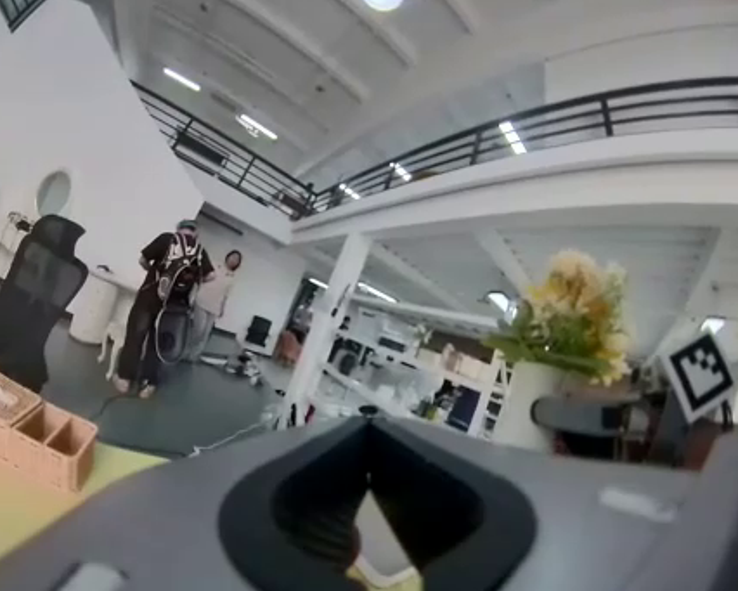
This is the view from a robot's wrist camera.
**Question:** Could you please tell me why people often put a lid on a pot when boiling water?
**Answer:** A lid traps heat, so the water comes to a boil faster and uses less energy.

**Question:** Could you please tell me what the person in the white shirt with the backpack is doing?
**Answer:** The person wearing the backpack is actually in a dark shirt, not a white one, and is standing with their back to the camera.

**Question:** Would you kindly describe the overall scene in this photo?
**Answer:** The photo shows a bright, spacious indoor area with white walls and an upper level edged by a dark railing. People are standing in the background on the left, near an office chair, while a bouquet is on the right. Dark gripper parts fill the bottom of the view.

**Question:** please estimate depth for point [402, 191]
Round it.
**Answer:** 2.7 m

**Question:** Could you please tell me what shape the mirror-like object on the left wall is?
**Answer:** It looks oval in this view.

**Question:** what depth is point [466, 141] at
Round it.
**Answer:** 2.9 m

**Question:** Could you estimate how far the flower near [576, 312] is from the camera? Round it.
**Answer:** 0.2 m

